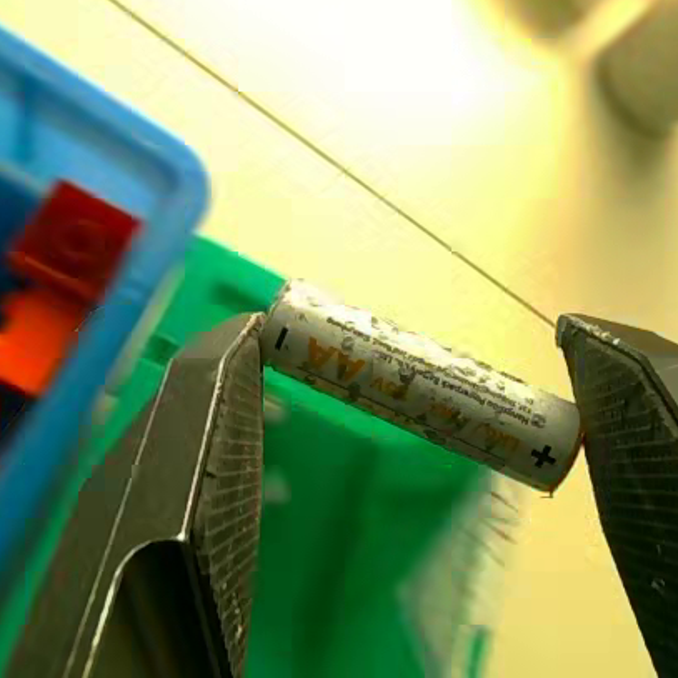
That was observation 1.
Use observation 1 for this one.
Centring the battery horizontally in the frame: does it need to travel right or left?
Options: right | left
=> left
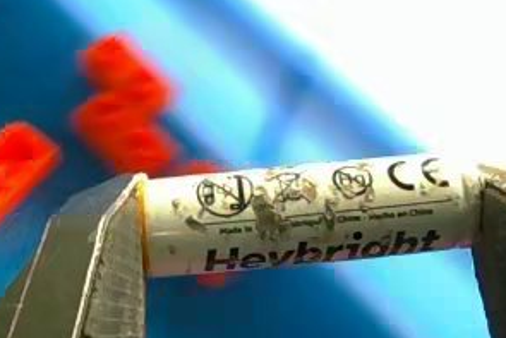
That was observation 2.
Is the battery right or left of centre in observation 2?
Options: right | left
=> right
